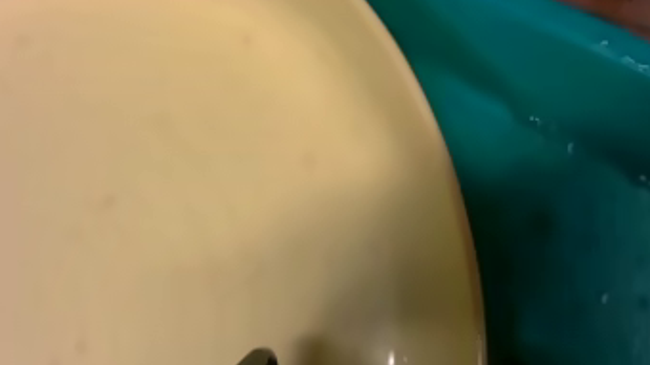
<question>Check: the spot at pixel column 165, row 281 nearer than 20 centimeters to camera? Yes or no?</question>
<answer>yes</answer>
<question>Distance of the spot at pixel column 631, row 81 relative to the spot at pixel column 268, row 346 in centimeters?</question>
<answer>about 7.5 centimeters</answer>
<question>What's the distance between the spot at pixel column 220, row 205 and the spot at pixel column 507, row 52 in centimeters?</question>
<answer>about 6.0 centimeters</answer>
